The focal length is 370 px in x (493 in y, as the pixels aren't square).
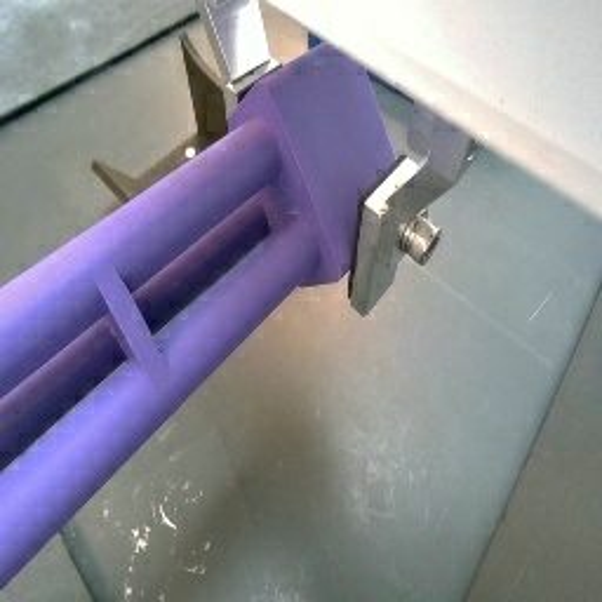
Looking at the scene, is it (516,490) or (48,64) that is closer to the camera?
(516,490)

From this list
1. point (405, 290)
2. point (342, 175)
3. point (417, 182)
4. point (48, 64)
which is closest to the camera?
point (417, 182)

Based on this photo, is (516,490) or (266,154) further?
(516,490)

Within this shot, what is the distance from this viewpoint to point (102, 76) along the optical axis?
419 mm

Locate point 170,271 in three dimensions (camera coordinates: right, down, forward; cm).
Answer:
(-3.8, -0.7, 11.4)

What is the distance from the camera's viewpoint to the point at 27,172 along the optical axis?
340 mm

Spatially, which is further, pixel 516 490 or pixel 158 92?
pixel 158 92

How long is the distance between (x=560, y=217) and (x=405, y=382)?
0.183 metres

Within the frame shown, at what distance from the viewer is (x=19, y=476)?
0.079 metres

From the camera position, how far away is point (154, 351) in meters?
0.091

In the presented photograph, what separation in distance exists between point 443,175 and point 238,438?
166mm

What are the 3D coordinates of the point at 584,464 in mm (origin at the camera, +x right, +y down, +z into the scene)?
(142, 60, 177)

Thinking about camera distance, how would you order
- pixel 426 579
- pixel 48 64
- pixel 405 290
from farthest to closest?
pixel 48 64, pixel 405 290, pixel 426 579

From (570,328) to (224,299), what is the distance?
0.252 m

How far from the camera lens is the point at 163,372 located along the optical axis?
0.303 feet

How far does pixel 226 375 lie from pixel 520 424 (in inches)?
7.11

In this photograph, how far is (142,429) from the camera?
91 mm

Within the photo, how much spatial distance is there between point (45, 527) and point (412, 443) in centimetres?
18.3

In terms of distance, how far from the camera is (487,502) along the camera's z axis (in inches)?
7.77

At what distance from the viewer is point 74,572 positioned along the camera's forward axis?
176 mm

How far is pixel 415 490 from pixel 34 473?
0.180m

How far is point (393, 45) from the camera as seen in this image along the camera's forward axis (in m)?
0.067

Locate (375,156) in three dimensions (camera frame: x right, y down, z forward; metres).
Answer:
(0.029, -0.039, 0.130)
